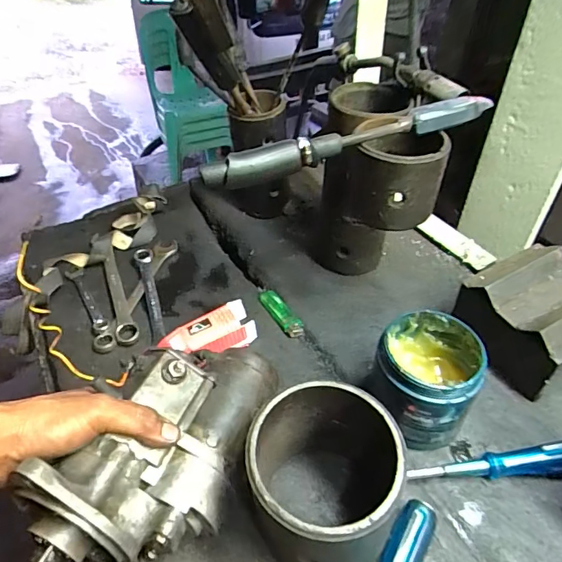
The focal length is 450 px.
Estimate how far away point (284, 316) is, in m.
0.56
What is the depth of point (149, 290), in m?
0.58
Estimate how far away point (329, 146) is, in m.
0.39
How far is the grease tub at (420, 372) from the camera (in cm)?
42.7
